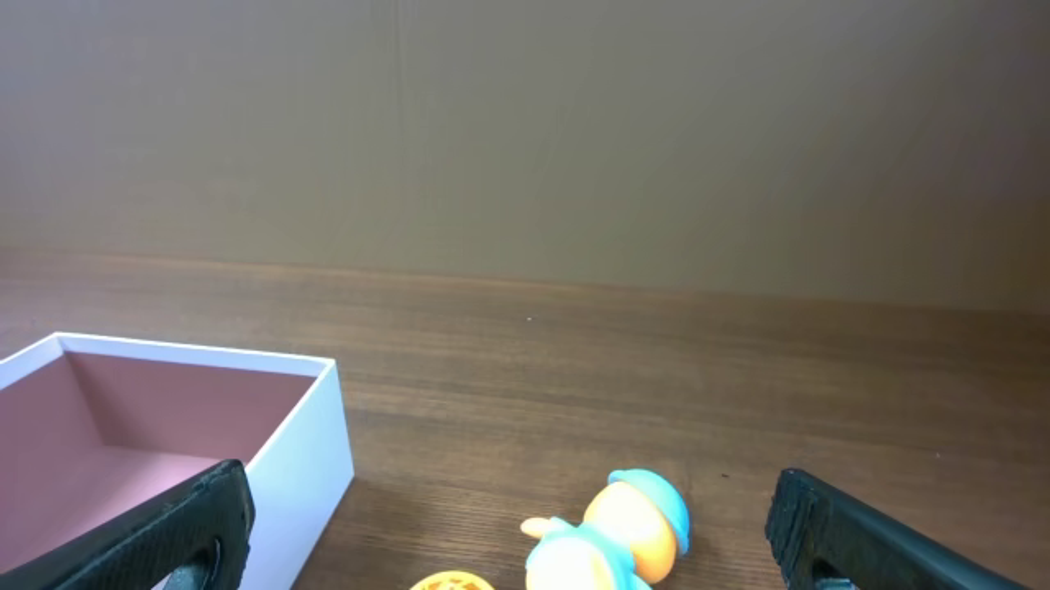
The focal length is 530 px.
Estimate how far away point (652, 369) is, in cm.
46.7
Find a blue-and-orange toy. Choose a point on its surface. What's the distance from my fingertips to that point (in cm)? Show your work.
Where the fingertips would meet: pixel (519, 488), depth ≈ 9.5 cm
Blue-and-orange toy: pixel (614, 554), depth ≈ 24.9 cm
Ahead = object depth − fingertip depth = 24.9 − 9.5 = 15.4 cm
Right of the fingertips ≈ 4.4 cm
Down from the fingertips ≈ 8.8 cm
Distance = √(ahead² + right² + down²) = √(15.4² + 4.4² + 8.8²) = 18.3 cm
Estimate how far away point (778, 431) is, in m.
0.395
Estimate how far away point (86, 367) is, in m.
0.342
